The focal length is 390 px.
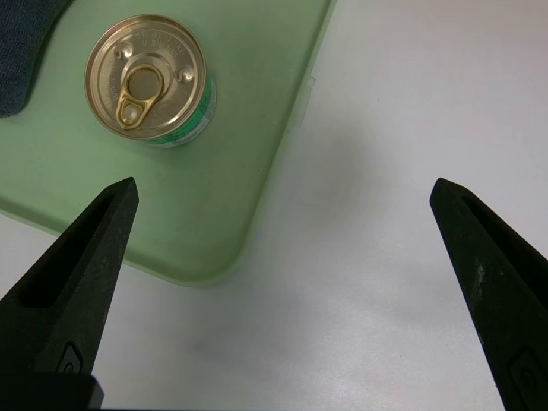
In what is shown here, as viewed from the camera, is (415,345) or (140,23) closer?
(140,23)

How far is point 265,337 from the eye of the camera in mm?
224

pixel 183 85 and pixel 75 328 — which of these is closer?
pixel 75 328

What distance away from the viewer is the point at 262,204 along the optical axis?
226mm

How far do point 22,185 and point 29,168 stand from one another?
0.039ft

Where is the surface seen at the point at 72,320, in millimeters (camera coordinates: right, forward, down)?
(-40, 73, 23)

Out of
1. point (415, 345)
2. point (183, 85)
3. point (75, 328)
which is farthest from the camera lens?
point (415, 345)

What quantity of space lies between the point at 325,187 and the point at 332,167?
0.013m

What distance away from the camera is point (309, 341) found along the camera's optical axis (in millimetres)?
222

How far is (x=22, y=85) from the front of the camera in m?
0.222

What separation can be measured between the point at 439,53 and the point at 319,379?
19.8 cm

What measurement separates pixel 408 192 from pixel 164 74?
0.486ft

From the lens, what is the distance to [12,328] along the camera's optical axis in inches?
2.55

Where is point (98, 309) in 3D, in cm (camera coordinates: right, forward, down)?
(-4.1, 8.7, 2.4)

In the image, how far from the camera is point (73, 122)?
0.234 m

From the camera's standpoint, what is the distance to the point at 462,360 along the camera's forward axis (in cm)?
21.8

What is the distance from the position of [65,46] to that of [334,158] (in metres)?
0.183

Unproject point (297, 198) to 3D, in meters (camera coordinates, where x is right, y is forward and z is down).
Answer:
(0.013, 0.226, -0.004)

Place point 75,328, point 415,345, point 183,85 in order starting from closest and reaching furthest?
point 75,328, point 183,85, point 415,345

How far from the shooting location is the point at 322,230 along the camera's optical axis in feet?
0.737

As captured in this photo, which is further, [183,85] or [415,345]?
[415,345]

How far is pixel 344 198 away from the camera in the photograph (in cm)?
22.5

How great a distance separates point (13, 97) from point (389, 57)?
22.4 centimetres
